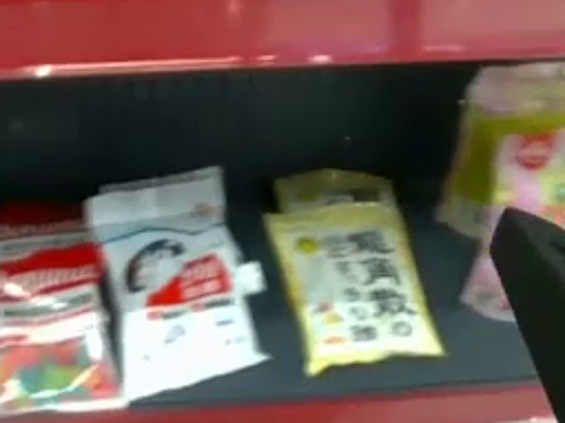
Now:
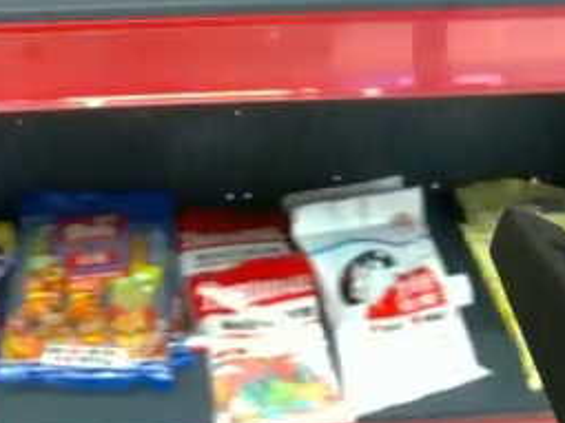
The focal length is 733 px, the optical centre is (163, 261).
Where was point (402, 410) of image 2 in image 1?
[180, 395]
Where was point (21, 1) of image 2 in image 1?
out of view
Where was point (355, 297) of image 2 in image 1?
[138, 285]
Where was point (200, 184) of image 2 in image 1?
[17, 176]
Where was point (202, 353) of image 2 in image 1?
out of view
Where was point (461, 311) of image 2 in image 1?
[248, 298]
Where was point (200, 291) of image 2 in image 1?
out of view
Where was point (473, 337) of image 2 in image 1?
[255, 324]
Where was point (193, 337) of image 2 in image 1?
out of view
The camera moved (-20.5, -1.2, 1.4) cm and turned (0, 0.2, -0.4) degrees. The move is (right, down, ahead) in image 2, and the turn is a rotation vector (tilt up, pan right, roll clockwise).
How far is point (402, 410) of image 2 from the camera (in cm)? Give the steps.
In image 1: (180, 395)
Lens distortion: small
Without the rotation = (180, 395) rotated by (0, -0.2, 0.4) degrees = (177, 395)
Shift in x = 177 - 402 = -225 px
Pixels from centre = 177 - 163 = 14 px
Depth = (focal length * move right - pixels from centre * move ahead) / shift = (733 * (-20.5) - 14 * 1.4) / (-225) = (-15026.5 - 19.6) / (-225) = -15046.1 / (-225) = 66.9 cm
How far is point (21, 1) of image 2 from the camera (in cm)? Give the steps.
In image 1: out of view, so can't triangulate
Depth ~ 33.7 cm
